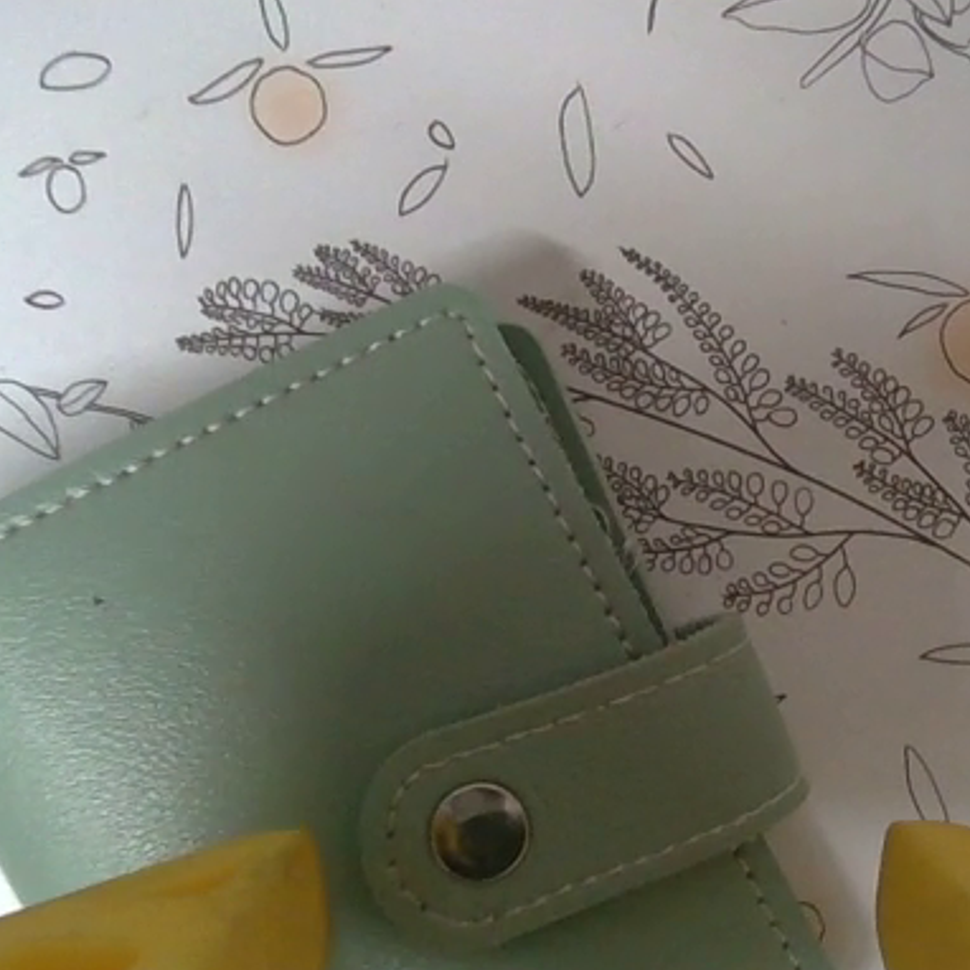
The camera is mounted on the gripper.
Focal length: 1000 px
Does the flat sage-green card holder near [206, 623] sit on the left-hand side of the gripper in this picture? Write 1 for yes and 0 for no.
1

